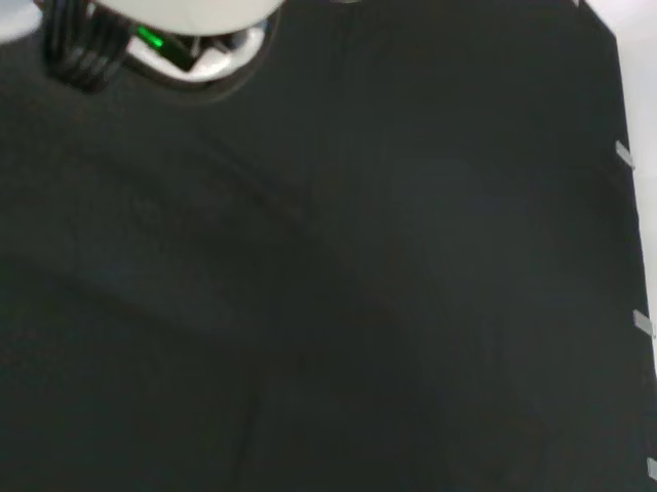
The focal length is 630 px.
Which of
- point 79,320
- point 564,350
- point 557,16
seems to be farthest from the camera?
point 557,16

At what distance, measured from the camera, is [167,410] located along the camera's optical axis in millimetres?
318

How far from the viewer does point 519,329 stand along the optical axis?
0.551m

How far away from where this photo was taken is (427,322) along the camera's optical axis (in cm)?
47.3

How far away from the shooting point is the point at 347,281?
1.415 ft

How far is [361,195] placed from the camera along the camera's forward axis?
18.56 inches

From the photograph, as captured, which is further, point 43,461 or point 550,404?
point 550,404

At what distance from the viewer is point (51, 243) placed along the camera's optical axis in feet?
1.010

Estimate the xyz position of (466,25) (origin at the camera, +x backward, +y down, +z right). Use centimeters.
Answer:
(-67.4, -23.7, 14.4)

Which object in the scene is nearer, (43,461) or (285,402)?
(43,461)

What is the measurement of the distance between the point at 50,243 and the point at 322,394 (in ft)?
0.586

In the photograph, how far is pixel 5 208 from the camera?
29.9 cm

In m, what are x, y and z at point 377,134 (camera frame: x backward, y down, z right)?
(-0.508, -0.091, 0.037)

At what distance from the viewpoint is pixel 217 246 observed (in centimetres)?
37.0

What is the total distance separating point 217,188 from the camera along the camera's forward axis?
38.4 cm

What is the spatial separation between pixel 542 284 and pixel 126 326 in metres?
0.416

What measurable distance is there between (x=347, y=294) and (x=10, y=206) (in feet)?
0.698

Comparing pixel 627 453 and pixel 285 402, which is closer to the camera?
pixel 285 402

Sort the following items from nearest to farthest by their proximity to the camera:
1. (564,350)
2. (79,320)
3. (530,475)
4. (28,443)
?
(28,443) < (79,320) < (530,475) < (564,350)

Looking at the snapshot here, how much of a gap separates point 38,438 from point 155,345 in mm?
69

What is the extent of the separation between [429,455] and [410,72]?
334mm

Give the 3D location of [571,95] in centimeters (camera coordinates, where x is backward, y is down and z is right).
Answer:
(-79.8, -19.2, 30.3)

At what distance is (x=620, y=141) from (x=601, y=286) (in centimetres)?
27.4
